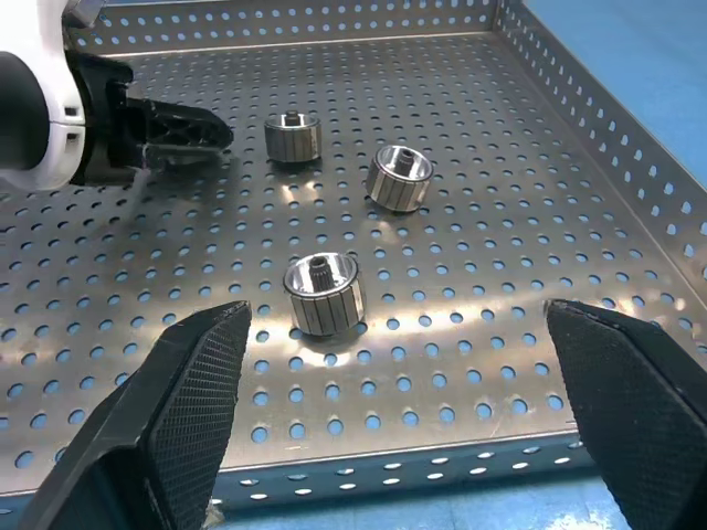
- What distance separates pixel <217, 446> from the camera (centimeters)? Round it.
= 8
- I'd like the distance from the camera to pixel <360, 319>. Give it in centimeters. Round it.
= 20
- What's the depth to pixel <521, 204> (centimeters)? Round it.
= 27
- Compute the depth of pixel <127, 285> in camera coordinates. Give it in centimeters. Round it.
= 22
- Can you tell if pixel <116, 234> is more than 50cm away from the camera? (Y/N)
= N
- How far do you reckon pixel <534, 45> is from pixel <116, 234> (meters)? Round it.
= 0.34
